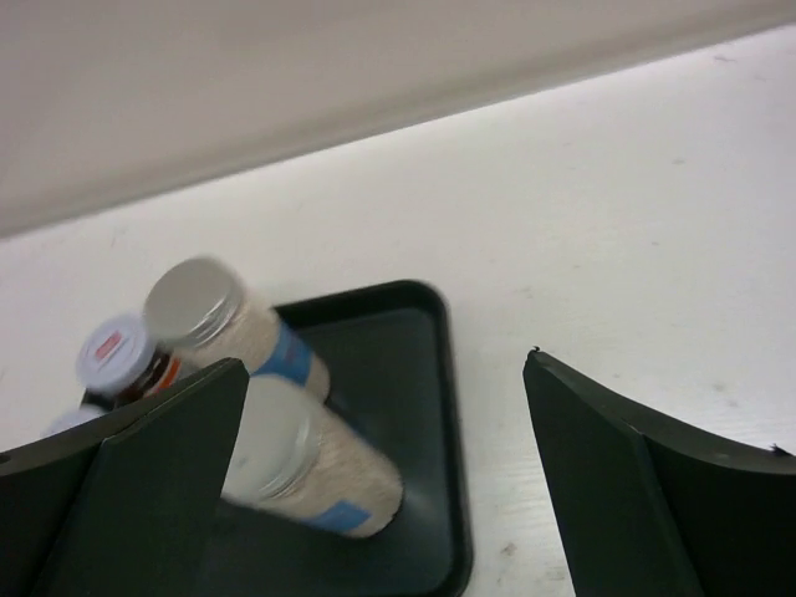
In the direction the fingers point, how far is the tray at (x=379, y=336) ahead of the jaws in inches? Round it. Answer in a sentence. The axial distance from the jaws to the tray at (x=379, y=336) is 6 inches.
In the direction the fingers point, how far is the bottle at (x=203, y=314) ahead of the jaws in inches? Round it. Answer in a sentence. The axial distance from the jaws to the bottle at (x=203, y=314) is 4 inches.
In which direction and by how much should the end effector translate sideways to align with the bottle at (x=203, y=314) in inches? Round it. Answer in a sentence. Laterally, the bottle at (x=203, y=314) lies away from the gripper tips by 4 inches left.
